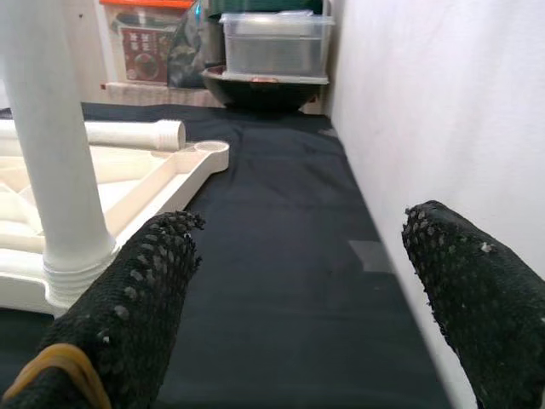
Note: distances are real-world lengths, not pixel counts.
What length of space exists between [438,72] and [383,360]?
238 mm

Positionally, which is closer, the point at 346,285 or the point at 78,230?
the point at 78,230

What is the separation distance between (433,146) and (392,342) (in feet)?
0.54

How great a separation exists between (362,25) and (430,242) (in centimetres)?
60.3

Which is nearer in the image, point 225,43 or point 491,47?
point 491,47

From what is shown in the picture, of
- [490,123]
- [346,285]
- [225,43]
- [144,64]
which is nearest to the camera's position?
[490,123]

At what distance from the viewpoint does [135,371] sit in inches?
2.46

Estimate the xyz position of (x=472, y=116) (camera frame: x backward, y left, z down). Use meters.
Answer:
(-0.241, -0.137, -0.059)

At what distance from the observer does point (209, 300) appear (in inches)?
11.76

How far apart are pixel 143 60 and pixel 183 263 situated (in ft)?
4.35

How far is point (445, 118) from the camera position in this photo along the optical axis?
0.911ft

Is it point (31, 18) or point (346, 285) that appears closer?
point (31, 18)

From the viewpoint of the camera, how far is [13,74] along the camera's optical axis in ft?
0.54

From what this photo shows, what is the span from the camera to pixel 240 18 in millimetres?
827

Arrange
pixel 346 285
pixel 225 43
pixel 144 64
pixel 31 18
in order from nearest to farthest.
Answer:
pixel 31 18, pixel 346 285, pixel 225 43, pixel 144 64

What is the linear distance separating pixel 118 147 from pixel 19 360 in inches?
14.90

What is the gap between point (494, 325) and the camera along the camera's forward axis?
0.220ft

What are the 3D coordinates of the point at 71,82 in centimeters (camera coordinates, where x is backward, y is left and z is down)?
(-18.5, 11.1, -6.4)

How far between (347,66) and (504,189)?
56.6 cm

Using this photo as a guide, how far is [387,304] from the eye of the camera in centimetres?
30.9

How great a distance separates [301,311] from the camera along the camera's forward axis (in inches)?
11.63

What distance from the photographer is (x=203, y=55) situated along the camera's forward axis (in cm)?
119.4

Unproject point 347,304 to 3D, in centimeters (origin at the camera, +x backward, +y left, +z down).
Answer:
(-30.6, -6.4, 9.2)
